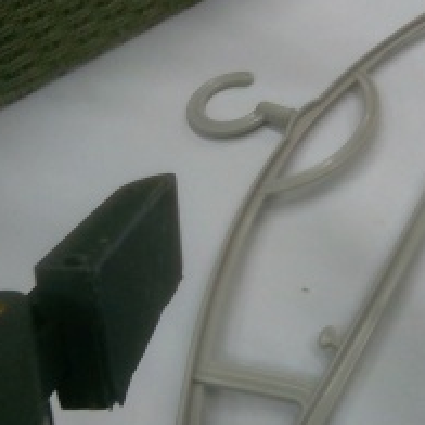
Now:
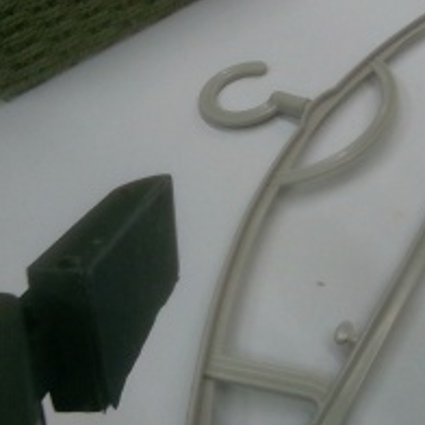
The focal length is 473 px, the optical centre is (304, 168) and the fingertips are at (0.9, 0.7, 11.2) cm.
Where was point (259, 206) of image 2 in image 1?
[246, 215]
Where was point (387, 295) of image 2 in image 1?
[368, 300]
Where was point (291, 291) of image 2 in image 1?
[277, 297]
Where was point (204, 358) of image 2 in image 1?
[194, 364]
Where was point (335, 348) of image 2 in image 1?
[319, 351]
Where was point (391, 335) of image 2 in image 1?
[373, 338]
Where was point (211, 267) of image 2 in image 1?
[200, 275]
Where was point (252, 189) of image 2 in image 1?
[239, 198]
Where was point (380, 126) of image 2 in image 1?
[363, 136]
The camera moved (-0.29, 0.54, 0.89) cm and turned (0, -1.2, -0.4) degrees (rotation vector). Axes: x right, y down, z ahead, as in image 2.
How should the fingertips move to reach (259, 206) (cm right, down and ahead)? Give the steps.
Match in image 1: (246, 215)
Lens distortion: small
Corrected for the turn = (246, 215) rotated by (0, 1.2, 0.4) degrees = (256, 215)
Parallax in y = 215 − 206 = 9 px, too small to triangulate
Depth by eye ≈ 25.4 cm
Right of the camera = (x − centre x) × depth ÷ focal length = (259 − 304) × 25.4 ÷ 473 = -2.4 cm
Down from the camera = (y − centre y) × depth ÷ focal length = (206 − 168) × 25.4 ÷ 473 = 2.0 cm
Offset = (right, down, depth) − fingertips = (-2.4, 2.0, 25.4) − (0.9, 0.7, 11.2) = (-3.3, 1.3, 14.2) cm
Between the fingers? no
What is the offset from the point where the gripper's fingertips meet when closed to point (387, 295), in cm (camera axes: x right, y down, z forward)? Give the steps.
Match in image 1: (368, 300)
Lens distortion: small
Corrected for the turn = (368, 300) rotated by (0, 1.2, 0.4) degrees = (377, 301)
Parallax in x = 377 − 387 = -10 px
Pixels from centre = 377 − 304 = 73 px
Depth = (focal length × move right − pixels from centre × move ahead) ÷ parallax = (473 × (-0.29) − 73 × 0.89) ÷ (-10) = (-137.17 − 64.97) ÷ (-10) = -202.14 ÷ (-10) = 20.2 cm
Right of the camera = (x − centre x) × depth ÷ focal length = (387 − 304) × 20.2 ÷ 473 = 3.5 cm
Down from the camera = (y − centre y) × depth ÷ focal length = (295 − 168) × 20.2 ÷ 473 = 5.4 cm
Offset = (right, down, depth) − fingertips = (3.5, 5.4, 20.2) − (0.9, 0.7, 11.2) = (2.6, 4.7, 9.0) cm
Between the fingers? no
